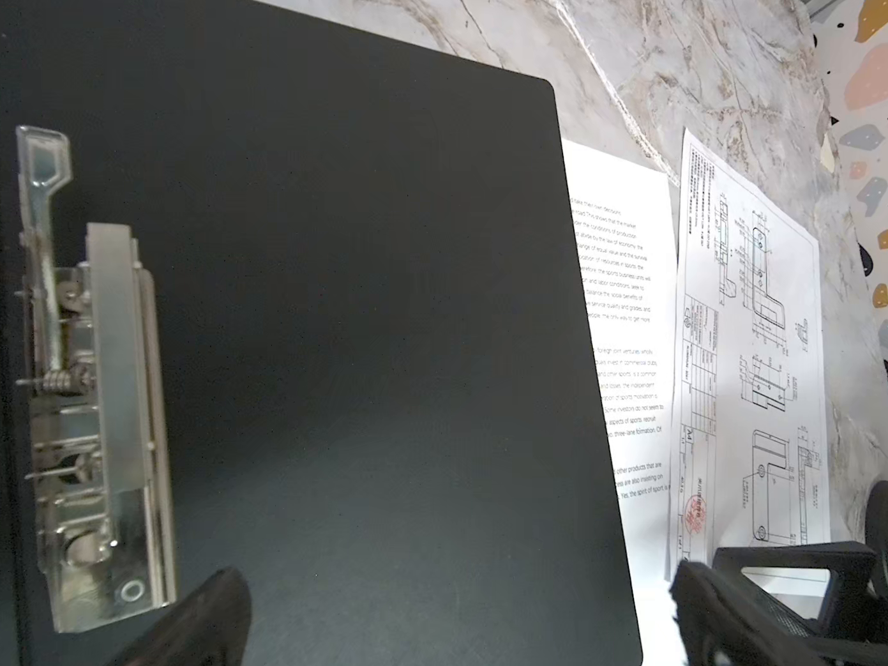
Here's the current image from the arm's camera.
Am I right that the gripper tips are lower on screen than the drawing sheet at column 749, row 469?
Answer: yes
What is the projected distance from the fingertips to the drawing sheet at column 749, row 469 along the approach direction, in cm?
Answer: 17.2 cm
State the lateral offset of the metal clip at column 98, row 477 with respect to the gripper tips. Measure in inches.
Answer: left by 4.1 in
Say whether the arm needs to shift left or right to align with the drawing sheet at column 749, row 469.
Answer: right
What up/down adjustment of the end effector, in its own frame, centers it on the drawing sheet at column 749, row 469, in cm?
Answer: down by 11.9 cm
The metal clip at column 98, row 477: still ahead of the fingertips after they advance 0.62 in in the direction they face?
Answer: yes
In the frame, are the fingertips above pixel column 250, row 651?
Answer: yes
